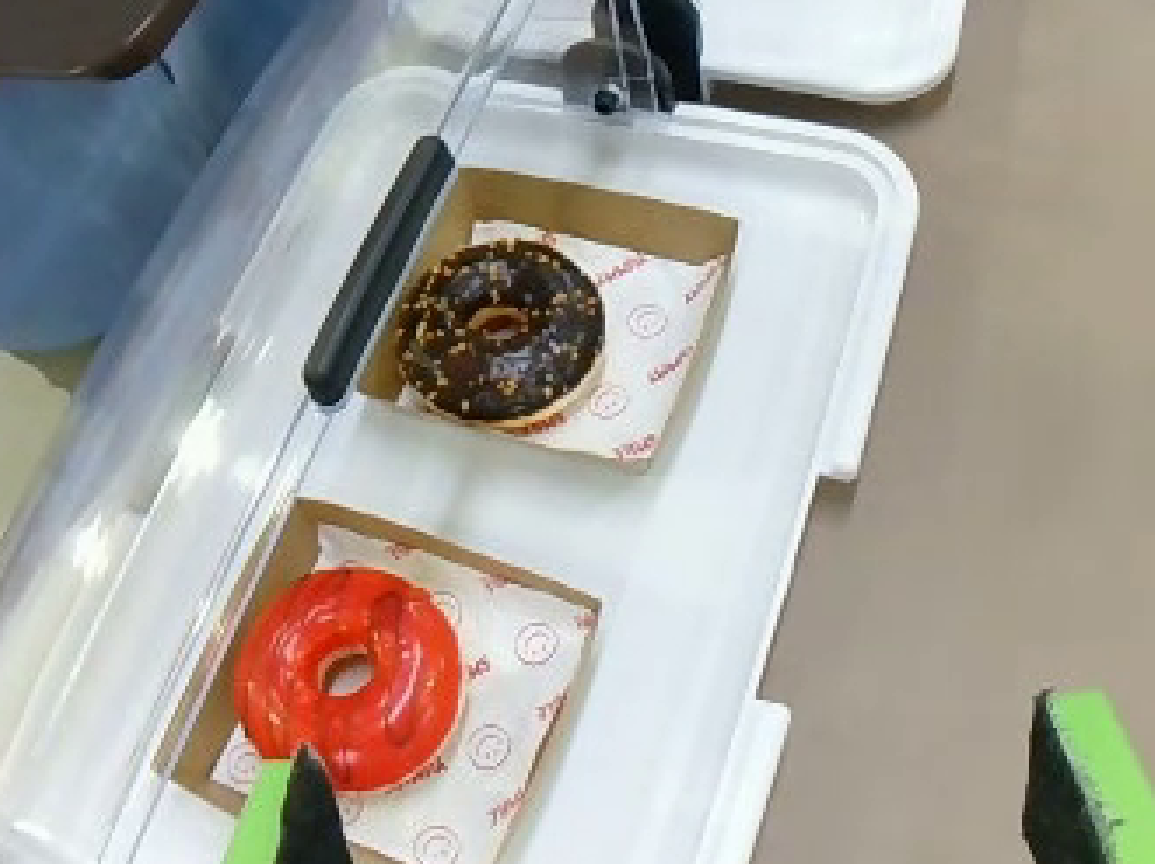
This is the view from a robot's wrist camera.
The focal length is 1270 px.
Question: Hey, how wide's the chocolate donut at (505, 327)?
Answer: About 91mm

